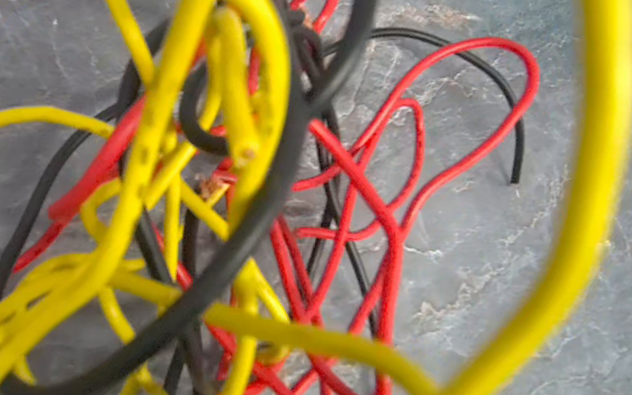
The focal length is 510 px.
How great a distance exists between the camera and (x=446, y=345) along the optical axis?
209 millimetres

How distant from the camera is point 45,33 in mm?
130

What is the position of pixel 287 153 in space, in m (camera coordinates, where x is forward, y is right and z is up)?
(0.067, -0.004, 0.005)

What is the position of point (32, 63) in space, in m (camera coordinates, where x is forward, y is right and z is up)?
(0.126, -0.077, 0.035)

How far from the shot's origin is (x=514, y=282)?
0.801 feet

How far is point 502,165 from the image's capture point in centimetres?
26.0

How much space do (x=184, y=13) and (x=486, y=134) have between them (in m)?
0.22

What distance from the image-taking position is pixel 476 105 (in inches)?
10.17

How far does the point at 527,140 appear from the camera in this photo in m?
0.28

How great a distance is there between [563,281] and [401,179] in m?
0.16

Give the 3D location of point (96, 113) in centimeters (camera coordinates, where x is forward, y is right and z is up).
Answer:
(13.6, -6.2, 2.3)

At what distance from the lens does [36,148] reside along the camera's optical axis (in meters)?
0.12

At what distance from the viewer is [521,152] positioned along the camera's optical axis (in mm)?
266

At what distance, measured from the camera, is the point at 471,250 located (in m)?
0.23
